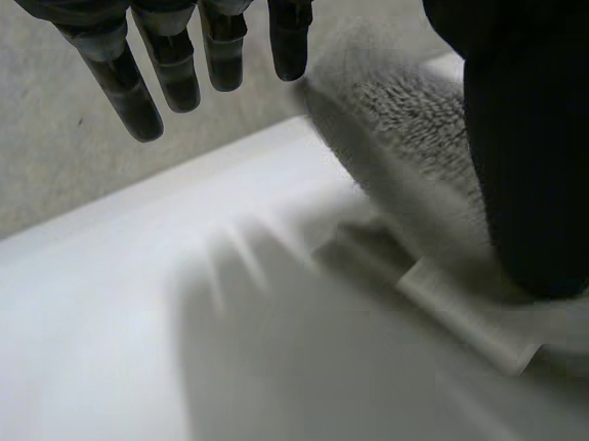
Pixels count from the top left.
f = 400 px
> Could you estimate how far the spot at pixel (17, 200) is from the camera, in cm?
53 cm
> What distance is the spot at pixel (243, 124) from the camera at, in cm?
60 cm
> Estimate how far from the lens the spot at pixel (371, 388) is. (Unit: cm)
23 cm
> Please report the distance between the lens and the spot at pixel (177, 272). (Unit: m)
0.37 m
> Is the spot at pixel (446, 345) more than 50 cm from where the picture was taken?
No
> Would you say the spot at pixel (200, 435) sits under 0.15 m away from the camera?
No
